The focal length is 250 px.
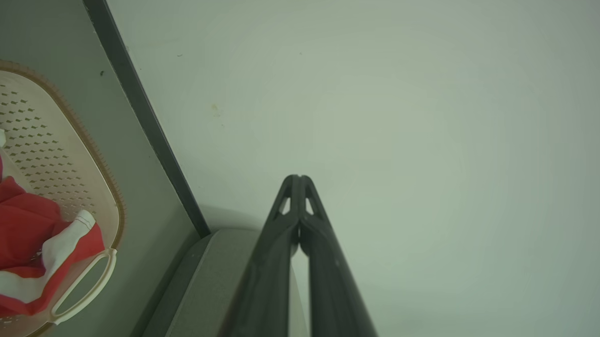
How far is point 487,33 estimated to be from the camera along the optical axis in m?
0.434

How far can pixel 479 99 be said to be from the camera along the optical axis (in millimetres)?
487

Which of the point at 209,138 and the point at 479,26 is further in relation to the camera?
the point at 209,138

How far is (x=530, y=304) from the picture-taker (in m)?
0.782

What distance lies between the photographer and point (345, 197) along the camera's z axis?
66.9 cm

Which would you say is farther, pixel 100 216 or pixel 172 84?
pixel 172 84

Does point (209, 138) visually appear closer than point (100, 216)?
No

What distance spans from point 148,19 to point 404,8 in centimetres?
47.9

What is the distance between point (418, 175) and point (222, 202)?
53.9 cm

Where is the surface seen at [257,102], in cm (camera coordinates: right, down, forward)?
(-9.1, -14.5, 54.4)

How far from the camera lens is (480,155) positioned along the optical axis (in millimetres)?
538

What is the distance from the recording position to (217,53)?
492 millimetres

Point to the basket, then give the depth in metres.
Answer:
(72, 148), 0.314 metres

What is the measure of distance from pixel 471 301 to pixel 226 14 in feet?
3.603

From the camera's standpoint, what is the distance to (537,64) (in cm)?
44.5

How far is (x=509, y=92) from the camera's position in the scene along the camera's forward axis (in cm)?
47.1

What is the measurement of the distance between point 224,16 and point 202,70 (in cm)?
11.6

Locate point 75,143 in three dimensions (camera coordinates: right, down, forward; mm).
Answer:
(-297, -34, 310)
